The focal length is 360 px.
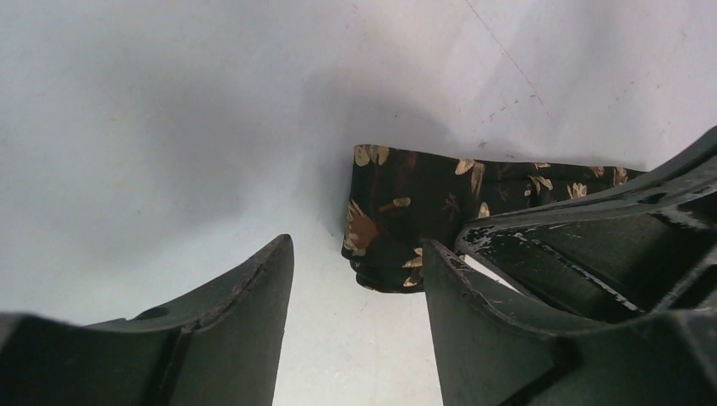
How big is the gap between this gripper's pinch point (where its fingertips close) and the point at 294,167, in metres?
0.050

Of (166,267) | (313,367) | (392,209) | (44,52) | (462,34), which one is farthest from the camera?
(462,34)

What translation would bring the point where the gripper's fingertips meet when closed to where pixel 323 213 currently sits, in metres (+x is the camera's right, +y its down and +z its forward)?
(-0.016, -0.013, 0.033)

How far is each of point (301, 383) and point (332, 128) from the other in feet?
0.437

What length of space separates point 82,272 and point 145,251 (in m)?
0.021

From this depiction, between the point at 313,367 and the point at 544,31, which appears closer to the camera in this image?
the point at 313,367

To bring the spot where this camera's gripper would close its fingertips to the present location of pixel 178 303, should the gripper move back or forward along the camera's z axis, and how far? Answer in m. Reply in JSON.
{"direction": "back", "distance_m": 0.067}

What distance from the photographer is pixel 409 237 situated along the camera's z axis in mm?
175

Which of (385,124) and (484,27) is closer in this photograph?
(385,124)

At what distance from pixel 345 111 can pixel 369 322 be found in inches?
4.68

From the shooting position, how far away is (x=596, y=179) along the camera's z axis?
0.306m

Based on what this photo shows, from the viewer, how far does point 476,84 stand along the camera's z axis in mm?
226

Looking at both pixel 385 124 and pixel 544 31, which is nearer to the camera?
pixel 385 124

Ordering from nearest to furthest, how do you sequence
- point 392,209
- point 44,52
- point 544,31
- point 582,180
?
1. point 44,52
2. point 392,209
3. point 544,31
4. point 582,180

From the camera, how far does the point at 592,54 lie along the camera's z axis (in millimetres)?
292

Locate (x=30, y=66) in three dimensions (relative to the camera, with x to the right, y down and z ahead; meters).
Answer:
(-0.107, -0.044, 0.117)

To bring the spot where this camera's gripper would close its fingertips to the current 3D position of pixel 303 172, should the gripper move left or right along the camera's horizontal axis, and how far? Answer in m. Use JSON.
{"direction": "left", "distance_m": 0.025}

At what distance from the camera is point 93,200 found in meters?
0.131

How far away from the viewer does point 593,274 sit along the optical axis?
0.498ft

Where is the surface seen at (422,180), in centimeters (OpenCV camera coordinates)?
(2.9, -1.1, 17.5)

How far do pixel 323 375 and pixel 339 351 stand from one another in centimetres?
1.5

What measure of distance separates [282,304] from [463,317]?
0.218ft

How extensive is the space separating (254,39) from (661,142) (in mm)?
440

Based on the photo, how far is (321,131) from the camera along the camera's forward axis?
175 millimetres

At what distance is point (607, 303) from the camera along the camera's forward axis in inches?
5.89

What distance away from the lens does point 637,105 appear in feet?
1.137

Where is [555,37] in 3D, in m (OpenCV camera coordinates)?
(0.141, -0.121, 0.262)
